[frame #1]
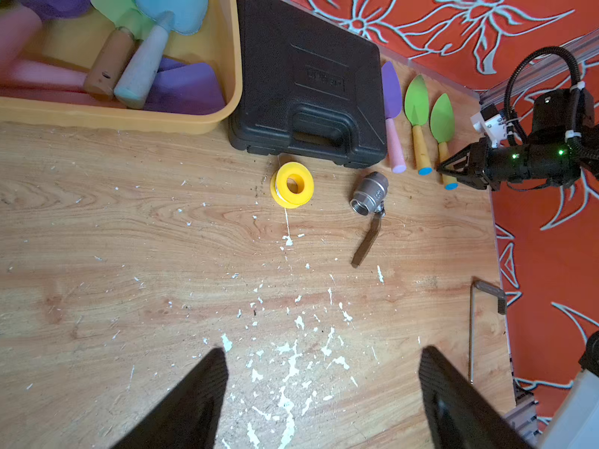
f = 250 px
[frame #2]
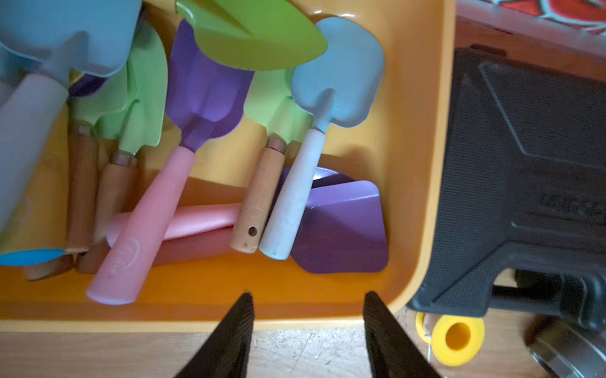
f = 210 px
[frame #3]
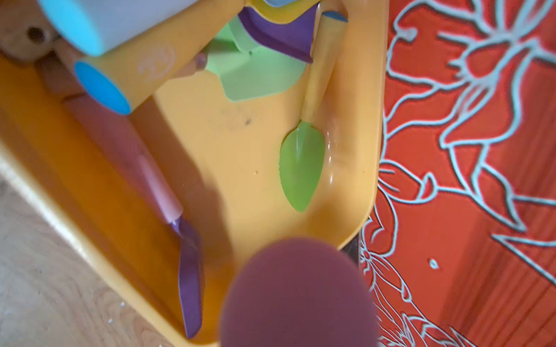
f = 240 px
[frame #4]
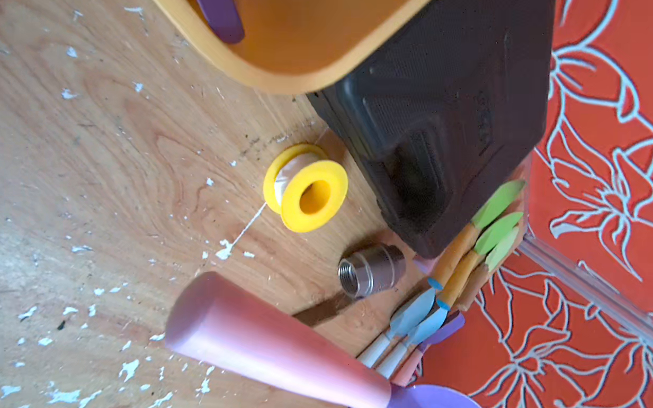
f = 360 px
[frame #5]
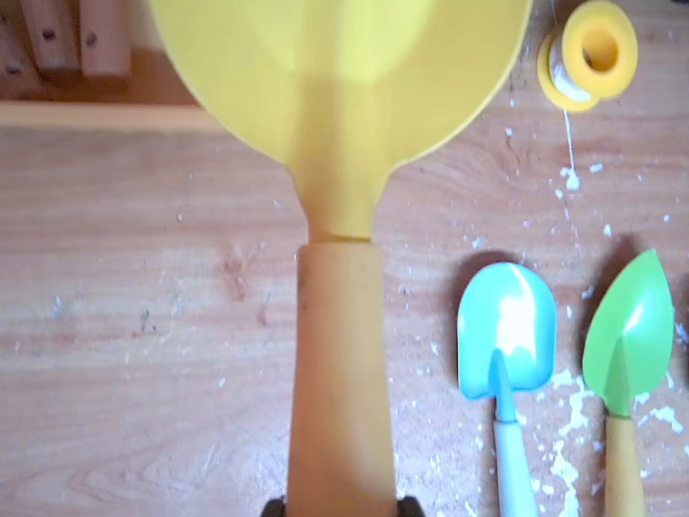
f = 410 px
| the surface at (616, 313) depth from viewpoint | 11.6 in |
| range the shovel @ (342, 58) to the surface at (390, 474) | 3.9 in |
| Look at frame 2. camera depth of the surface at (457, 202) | 6.0 in |
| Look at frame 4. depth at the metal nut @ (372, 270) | 13.5 in |
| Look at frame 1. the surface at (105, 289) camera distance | 10.9 in |
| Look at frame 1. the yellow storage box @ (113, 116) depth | 9.3 in |
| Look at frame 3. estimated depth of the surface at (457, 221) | 12.1 in |
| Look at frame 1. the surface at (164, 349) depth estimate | 11.5 in |
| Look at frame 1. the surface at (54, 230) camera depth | 10.5 in |
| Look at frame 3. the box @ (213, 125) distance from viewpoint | 8.4 in |
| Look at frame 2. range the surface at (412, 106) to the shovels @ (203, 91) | 6.6 in |
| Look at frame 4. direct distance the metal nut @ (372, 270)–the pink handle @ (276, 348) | 8.4 in |
